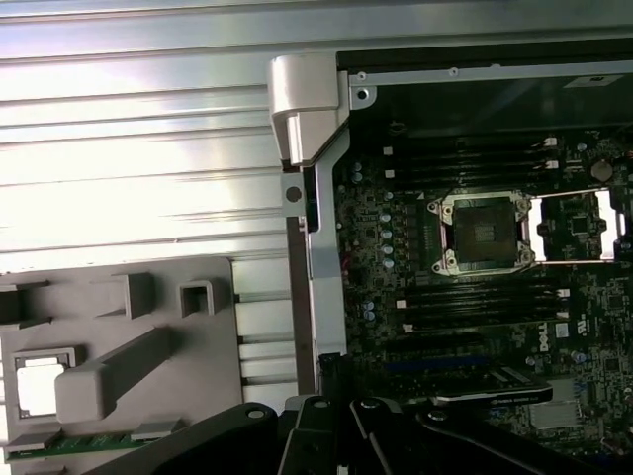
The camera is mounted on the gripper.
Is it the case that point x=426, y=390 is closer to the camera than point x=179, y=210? Yes
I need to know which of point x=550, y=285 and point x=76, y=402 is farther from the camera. Point x=550, y=285
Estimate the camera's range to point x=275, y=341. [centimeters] 37.1 centimeters
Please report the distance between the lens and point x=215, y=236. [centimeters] 37.2 centimeters
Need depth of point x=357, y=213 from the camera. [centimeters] 35.7 centimeters
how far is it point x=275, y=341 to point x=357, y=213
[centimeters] 14.3 centimeters
